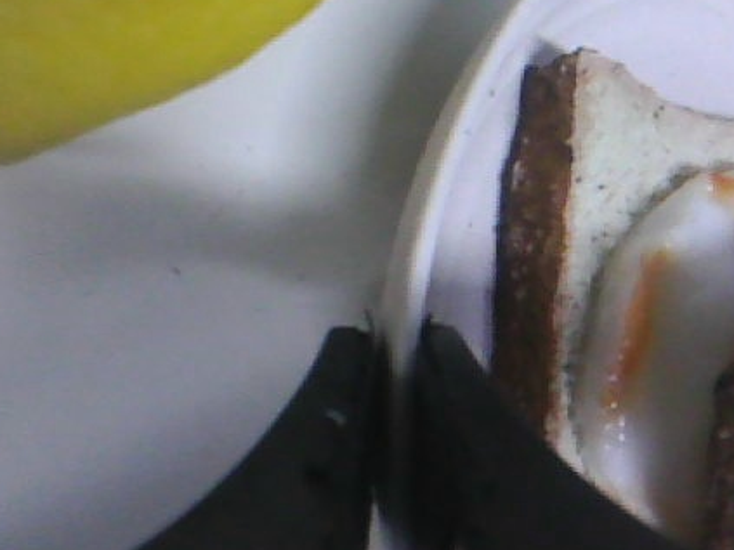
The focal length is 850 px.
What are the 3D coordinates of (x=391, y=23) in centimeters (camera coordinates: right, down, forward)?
(0.5, -4.8, 16.0)

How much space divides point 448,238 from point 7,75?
3.39 inches

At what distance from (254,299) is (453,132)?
44 mm

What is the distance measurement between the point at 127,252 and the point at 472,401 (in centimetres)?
5.9

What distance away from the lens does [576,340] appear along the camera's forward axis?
15.3cm

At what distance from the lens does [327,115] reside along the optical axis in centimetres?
15.1

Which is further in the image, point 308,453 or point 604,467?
point 604,467

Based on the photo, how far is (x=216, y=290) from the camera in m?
0.138

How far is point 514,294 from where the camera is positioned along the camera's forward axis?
15.5cm

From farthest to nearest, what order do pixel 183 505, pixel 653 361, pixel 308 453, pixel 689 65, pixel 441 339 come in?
1. pixel 689 65
2. pixel 653 361
3. pixel 183 505
4. pixel 441 339
5. pixel 308 453

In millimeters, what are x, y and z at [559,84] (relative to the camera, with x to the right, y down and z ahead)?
(35, -34, 149)

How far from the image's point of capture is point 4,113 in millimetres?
79

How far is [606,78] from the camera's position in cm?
15.1

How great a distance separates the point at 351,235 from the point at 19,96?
0.083 m

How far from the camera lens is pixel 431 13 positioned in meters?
0.167

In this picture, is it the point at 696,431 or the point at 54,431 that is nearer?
the point at 54,431

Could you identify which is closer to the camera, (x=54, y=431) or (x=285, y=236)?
(x=54, y=431)

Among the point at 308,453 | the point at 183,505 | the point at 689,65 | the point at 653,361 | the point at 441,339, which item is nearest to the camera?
the point at 308,453

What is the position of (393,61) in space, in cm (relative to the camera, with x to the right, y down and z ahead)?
(0.5, -4.1, 16.1)

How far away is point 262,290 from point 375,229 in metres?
0.026

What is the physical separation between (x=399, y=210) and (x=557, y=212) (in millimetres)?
30

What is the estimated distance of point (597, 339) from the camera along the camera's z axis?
15.4cm

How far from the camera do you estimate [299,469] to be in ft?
0.274
